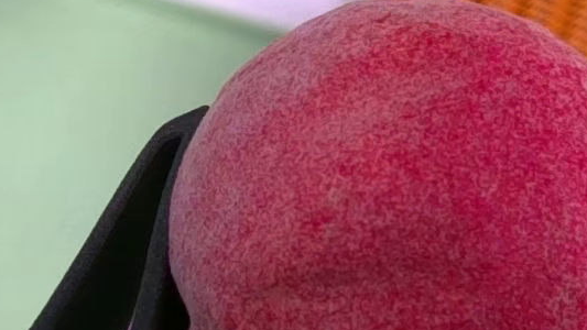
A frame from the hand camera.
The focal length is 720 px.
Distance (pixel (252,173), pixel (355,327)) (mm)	21
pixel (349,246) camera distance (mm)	75
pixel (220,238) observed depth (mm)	82
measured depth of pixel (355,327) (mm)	75
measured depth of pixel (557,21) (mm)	352
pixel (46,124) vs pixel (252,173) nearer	pixel (252,173)
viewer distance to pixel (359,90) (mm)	81
